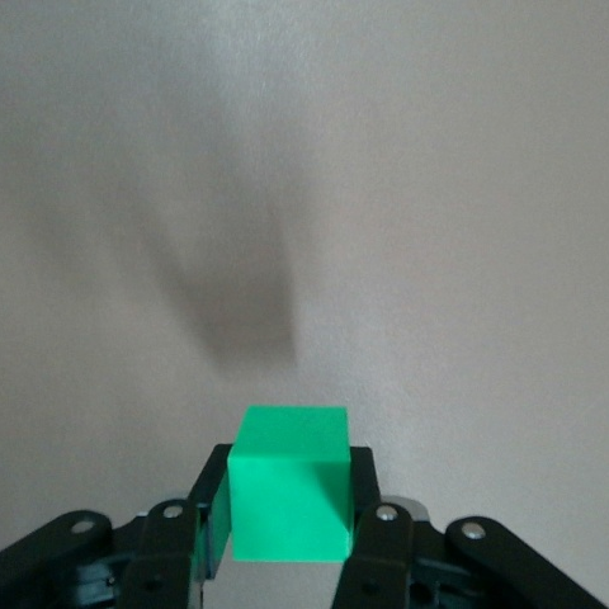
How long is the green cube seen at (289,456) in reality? ~4.6 cm
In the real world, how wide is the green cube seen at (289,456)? ~3.2 cm
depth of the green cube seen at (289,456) ~13.3 cm
